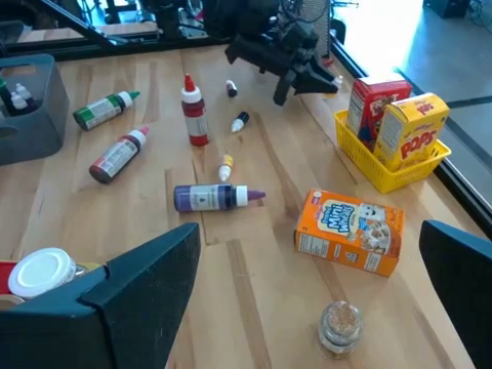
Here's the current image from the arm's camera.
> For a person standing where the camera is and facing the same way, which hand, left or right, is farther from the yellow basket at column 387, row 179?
Left.
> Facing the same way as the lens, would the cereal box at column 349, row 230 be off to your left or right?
Right.
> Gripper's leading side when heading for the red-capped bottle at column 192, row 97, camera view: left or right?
Left.
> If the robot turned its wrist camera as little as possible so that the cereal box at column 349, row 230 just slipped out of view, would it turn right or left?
Left.
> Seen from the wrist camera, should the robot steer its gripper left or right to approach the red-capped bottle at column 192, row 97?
Left.
